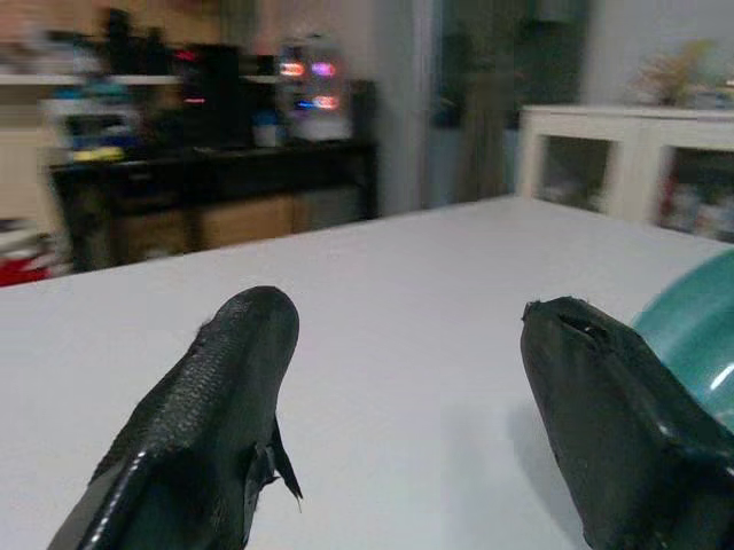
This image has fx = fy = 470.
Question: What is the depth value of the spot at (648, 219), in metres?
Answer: About 1.036 m from the camera.

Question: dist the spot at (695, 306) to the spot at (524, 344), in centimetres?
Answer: Close to 18.2 cm.

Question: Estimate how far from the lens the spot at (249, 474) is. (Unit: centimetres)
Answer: 7.0 cm.

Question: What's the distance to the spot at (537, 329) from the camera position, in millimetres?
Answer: The camera is 93 mm from the spot at (537, 329).

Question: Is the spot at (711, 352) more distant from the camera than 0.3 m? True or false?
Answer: False.

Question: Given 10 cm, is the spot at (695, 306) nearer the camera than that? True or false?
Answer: False.

